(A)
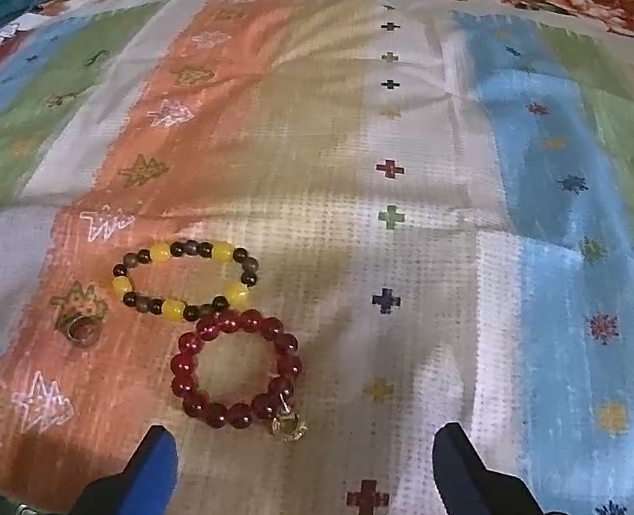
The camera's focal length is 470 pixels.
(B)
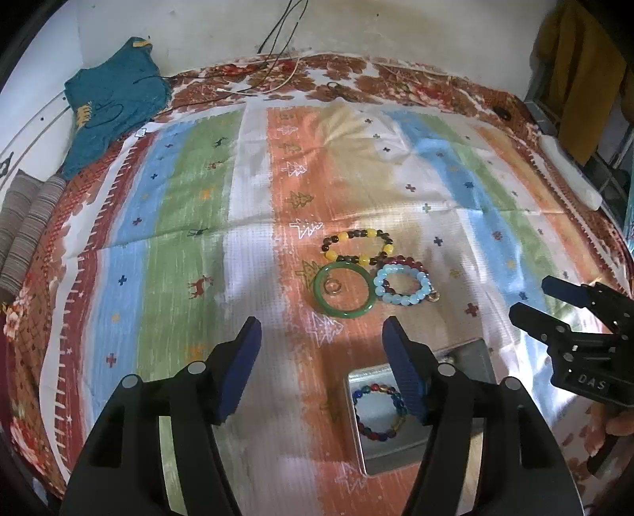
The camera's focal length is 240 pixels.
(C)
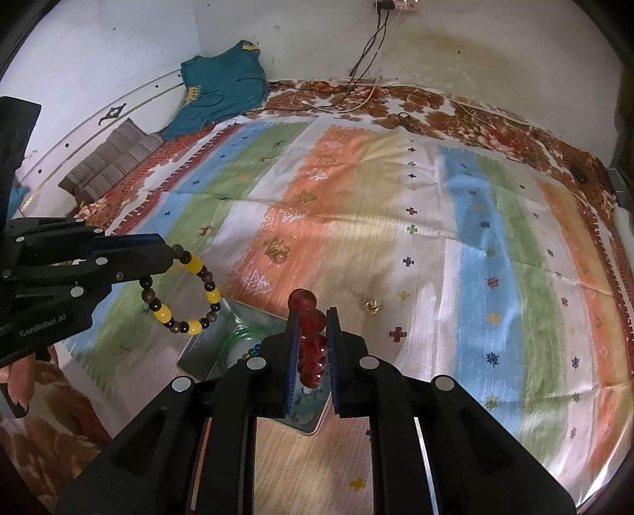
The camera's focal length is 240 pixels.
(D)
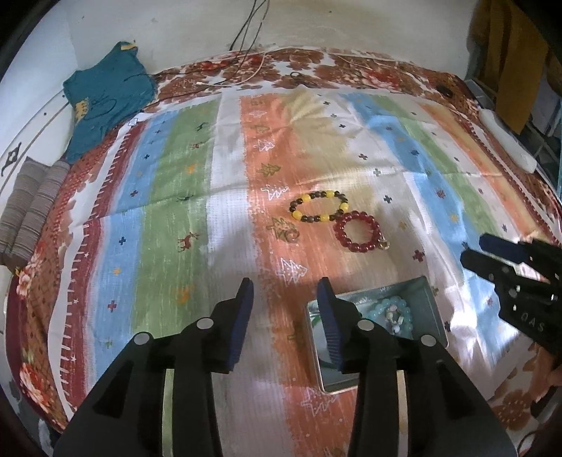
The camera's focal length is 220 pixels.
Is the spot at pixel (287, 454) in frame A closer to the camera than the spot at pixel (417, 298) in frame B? yep
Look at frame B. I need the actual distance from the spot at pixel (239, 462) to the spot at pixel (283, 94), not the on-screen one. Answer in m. 0.768
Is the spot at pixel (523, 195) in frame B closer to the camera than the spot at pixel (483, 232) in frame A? nope
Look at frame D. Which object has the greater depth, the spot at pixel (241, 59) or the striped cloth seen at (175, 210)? spot at pixel (241, 59)
